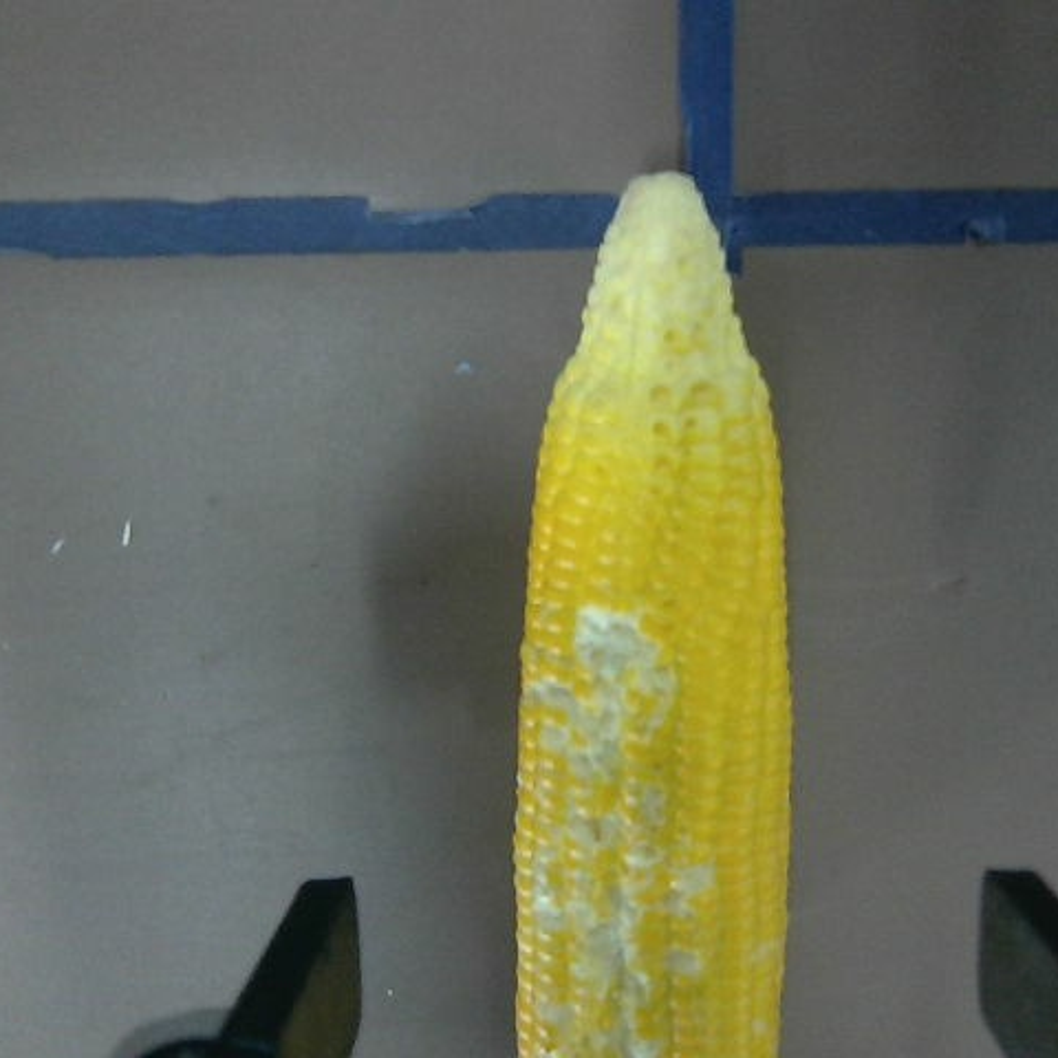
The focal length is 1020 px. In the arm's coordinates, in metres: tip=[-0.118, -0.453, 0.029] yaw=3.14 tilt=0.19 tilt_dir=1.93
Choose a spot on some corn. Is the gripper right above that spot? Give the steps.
Corn: at (655, 682)
Spot straight below the gripper: (655, 877)
Gap right in the picture ≈ 0.000 m
Gap up in the picture ≈ 0.034 m
Picture right, in the arm's axes = (cos(yaw), sin(yaw)) = (cos(3.14), sin(3.14)) = (-1.000, 0.002)
Picture up, in the arm's axes = (-sin(yaw), cos(yaw)) = (-0.002, -1.000)
Move = gap right × picture right + gap up × picture up = 0.000 × (-1.000, 0.002) + 0.034 × (-0.002, -1.000) = (0.000, -0.034) m
Goal = tip + move = (-0.118, -0.453) + (0.000, -0.034) = (-0.118, -0.487) m
Length of the move = √(0.000² + (-0.034)²) = 0.034 m
Lined up (within 0.02 m)? 0.034 ≥ 0.02, so no
